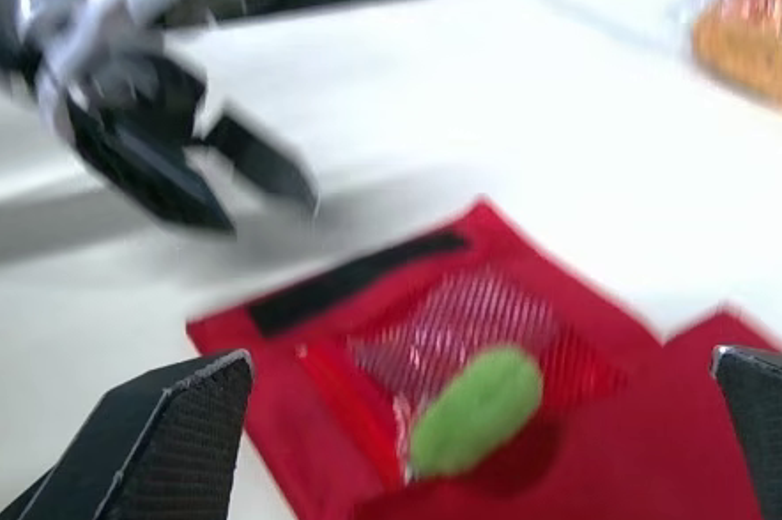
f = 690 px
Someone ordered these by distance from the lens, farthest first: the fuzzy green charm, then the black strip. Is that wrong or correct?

wrong

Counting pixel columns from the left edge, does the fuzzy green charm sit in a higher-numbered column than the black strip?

yes

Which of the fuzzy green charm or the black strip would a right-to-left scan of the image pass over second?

the black strip

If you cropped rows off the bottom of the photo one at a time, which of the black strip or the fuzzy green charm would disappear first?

the fuzzy green charm

